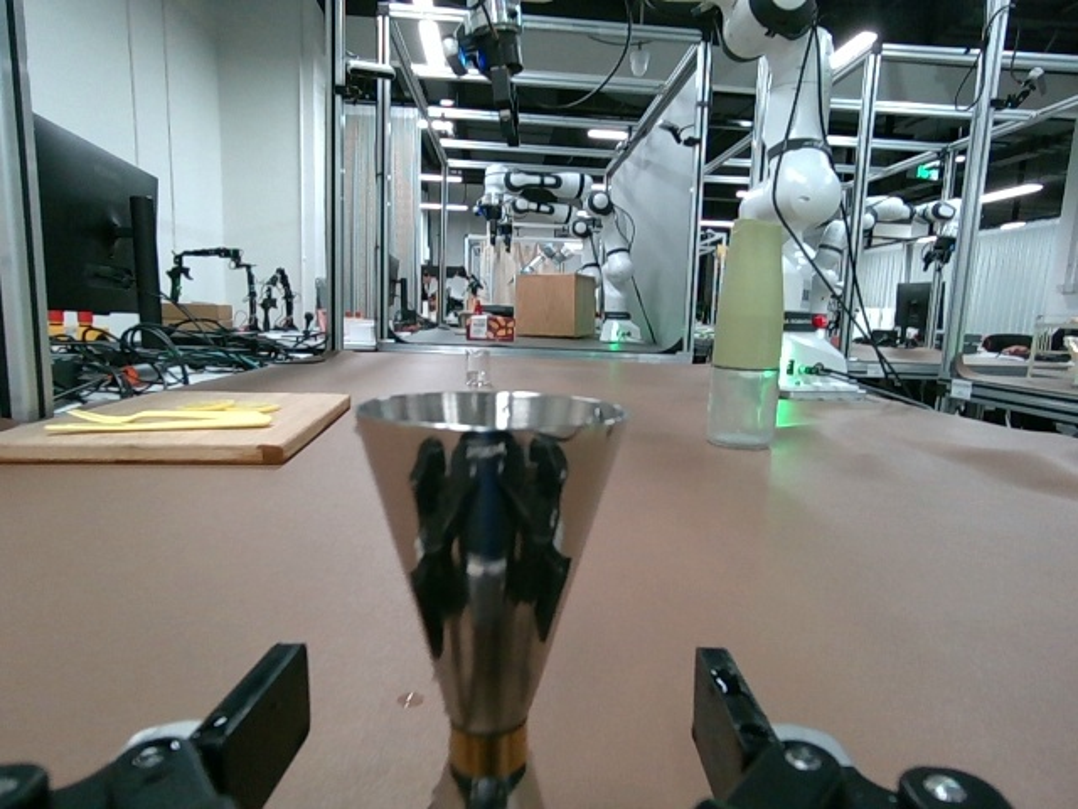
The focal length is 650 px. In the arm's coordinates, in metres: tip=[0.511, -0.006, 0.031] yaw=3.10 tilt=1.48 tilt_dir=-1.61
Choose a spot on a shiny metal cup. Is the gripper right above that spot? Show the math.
Shiny metal cup: at (489, 557)
Going straight down, the gripper lands at: (504, 720)
Error right in the picture ≈ -0.001 m
Error up in the picture ≈ -0.027 m, after correcting for the viewing angle (in raw pixels, the point is above the landing spot)
Picture right, in the arm's axes = (cos(yaw), sin(yaw)) = (cos(3.10), sin(3.10)) = (-0.999, 0.042)
Picture up, in the arm's axes = (-sin(yaw), cos(yaw)) = (-0.042, -0.999)
Move = error right · picture right + error up · picture up = -0.001 · (-0.999, 0.042) + (-0.027) · (-0.042, -0.999) = (0.002, 0.027) m
Goal = tip + move = (0.511, -0.006) + (0.002, 0.027) = (0.513, 0.021) m
Distance to move = √(0.002² + 0.027²) = 0.027 m
Lined up (within 0.02 m)? 0.027 ≥ 0.02, so no
